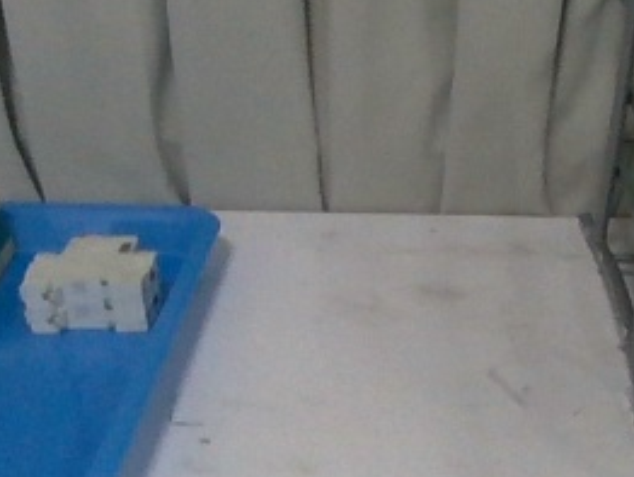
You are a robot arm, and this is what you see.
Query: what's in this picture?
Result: a small off-white block-shaped component sits in a blue plastic tray on a pale tabletop, with a light grey curtain hanging behind it.
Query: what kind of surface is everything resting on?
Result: a pale, slightly scuffed tabletop
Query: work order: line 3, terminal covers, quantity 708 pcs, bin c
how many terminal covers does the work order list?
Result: 708 pcs
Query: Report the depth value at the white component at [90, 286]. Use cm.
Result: about 59.3 cm
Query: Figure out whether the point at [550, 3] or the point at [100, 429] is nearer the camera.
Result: the point at [100, 429]
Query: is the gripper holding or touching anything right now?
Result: no gripper is visible in the photo, and nothing is seen being held.
